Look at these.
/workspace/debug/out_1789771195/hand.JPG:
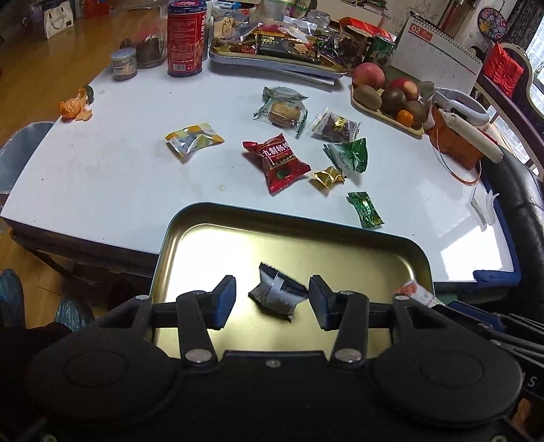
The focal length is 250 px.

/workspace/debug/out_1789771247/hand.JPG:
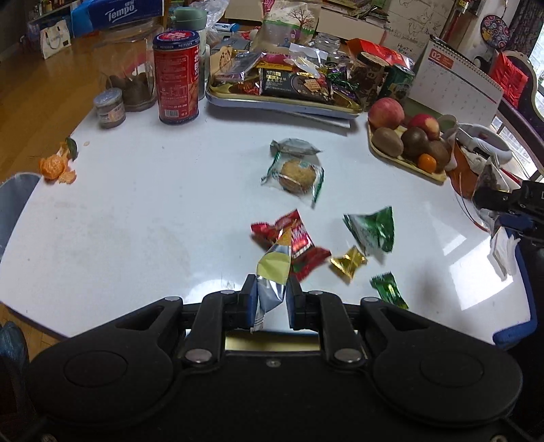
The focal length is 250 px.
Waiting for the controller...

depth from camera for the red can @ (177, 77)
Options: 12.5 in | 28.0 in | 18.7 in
12.5 in

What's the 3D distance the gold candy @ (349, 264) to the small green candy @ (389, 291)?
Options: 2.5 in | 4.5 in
2.5 in

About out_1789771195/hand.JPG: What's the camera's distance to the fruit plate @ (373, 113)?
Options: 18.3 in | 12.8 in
18.3 in

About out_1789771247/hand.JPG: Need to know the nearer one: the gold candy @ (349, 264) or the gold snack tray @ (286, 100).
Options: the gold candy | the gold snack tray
the gold candy

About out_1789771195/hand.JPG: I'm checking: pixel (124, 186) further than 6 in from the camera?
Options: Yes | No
Yes

